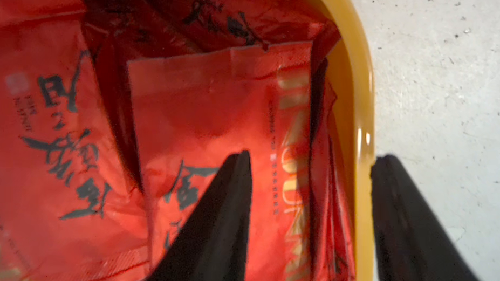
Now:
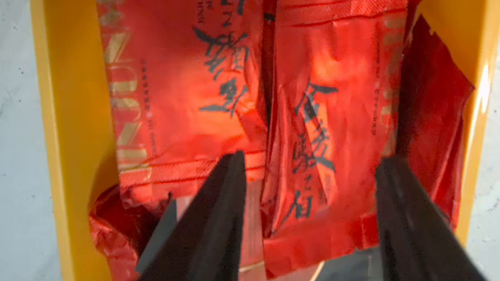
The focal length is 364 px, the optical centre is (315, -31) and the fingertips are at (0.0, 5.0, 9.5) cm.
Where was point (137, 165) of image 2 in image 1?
out of view
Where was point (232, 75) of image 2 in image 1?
[87, 175]
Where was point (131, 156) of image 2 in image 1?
[5, 276]
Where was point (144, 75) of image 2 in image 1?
out of view
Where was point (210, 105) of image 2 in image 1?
[72, 211]
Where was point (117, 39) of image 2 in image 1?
out of view
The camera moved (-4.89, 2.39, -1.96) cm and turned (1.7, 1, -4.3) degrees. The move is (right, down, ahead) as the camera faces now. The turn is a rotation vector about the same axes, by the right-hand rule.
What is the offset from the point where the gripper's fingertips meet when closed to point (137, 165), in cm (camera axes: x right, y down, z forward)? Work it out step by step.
Same point in image 1: out of view, so can't triangulate
Estimated depth ≈ 13.0 cm
Right of the camera ≈ -6.4 cm
Down from the camera ≈ 6.5 cm
From the fingertips = (right, down, depth) − fingertips = (-6.4, 6.5, 13.0) − (0.0, 5.0, 9.5) = (-6.4, 1.5, 3.5) cm
Between the fingers? no
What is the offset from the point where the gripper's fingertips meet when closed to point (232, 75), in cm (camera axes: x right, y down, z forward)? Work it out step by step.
Same point in image 1: (87, 175)
Lens distortion: small
With the camera's turn undone = (87, 175) rotated by (-1.7, -1, 4.3) degrees = (58, 173)
Disparity in x = 58 − 232 = -174 px
Pixels from centre = 58 − 315 = -257 px
Depth = (focal length × move right − pixels from centre × move ahead) ÷ disparity = (364 × (-4.89) − (-257) × (-1.96)) ÷ (-174) = (-1779.96 − 503.72) ÷ (-174) = -2283.68 ÷ (-174) = 13.1 cm
Right of the camera ≈ -3.0 cm
Down from the camera ≈ 3.6 cm
From the fingertips = (right, down, depth) − fingertips = (-3.0, 3.6, 13.1) − (0.0, 5.0, 9.5) = (-3.0, -1.4, 3.6) cm
Between the fingers? no
